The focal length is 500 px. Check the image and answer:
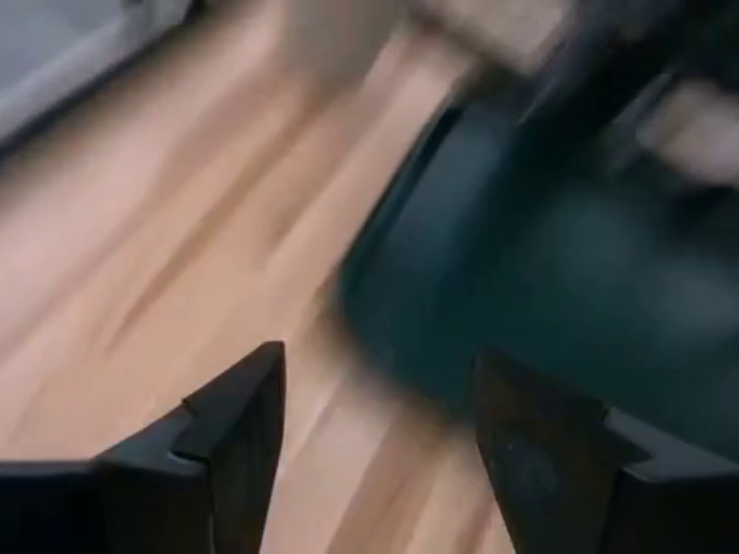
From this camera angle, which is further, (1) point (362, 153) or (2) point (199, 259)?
(1) point (362, 153)

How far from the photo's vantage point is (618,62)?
481 mm

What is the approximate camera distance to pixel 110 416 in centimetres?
29.2

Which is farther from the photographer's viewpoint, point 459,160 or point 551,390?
point 459,160

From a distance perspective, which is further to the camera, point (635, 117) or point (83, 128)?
point (635, 117)

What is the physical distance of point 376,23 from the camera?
1.393 ft

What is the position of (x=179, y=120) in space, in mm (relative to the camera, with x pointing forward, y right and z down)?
(424, -165, -135)

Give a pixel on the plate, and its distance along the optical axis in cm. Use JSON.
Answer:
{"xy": [525, 277], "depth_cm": 46.0}

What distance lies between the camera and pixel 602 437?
0.219 ft

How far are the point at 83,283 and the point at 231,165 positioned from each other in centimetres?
15.5

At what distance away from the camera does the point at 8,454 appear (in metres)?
0.265

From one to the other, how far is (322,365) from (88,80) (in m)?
0.317

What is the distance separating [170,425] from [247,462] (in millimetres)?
13

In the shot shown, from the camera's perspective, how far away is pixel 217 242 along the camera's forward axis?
14.77 inches

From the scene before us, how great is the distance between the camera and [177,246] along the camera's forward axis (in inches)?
14.28

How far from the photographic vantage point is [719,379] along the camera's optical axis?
18.71 inches

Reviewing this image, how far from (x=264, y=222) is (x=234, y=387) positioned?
0.332m

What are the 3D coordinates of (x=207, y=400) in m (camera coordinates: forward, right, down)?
(0.074, -0.025, 0.019)
